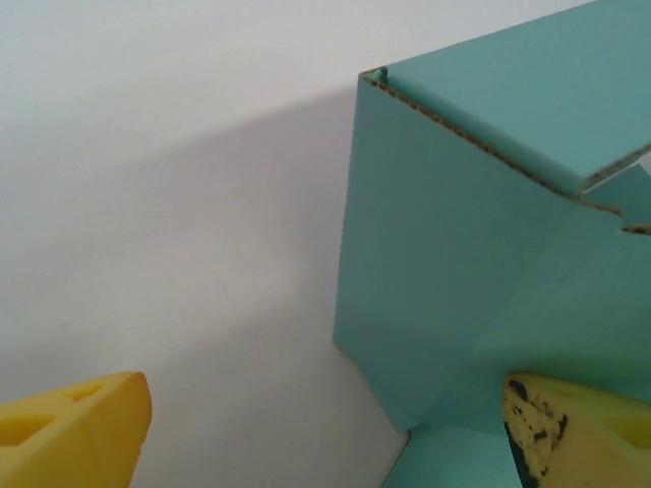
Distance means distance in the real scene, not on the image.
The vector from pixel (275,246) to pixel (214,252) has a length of 23 millimetres.
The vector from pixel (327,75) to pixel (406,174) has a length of 143 millimetres.
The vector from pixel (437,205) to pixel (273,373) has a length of 89 millimetres.
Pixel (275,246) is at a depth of 152 millimetres.
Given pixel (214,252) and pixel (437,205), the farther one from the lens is pixel (214,252).
